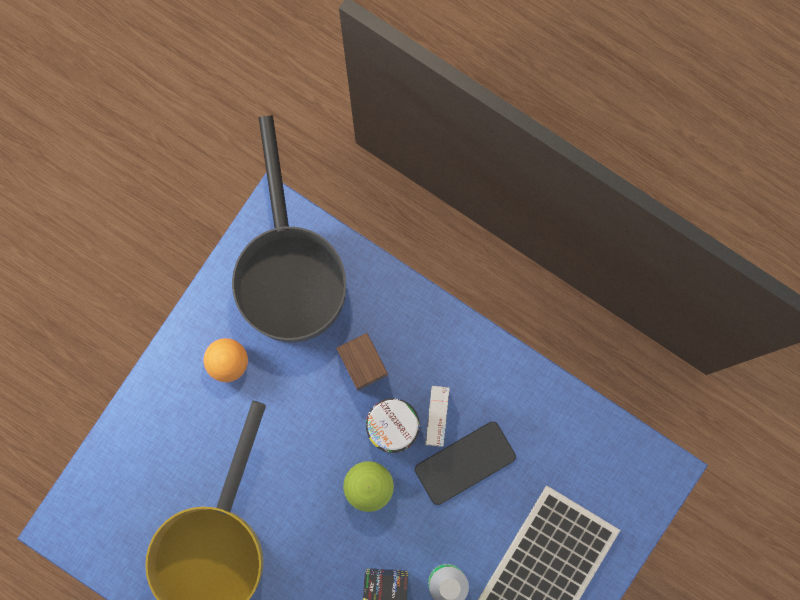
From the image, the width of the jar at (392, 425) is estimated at 0.08 m.
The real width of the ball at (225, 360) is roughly 0.06 m.
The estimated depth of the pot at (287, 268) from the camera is 3.16 m.
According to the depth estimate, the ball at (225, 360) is 3.08 m from the camera.
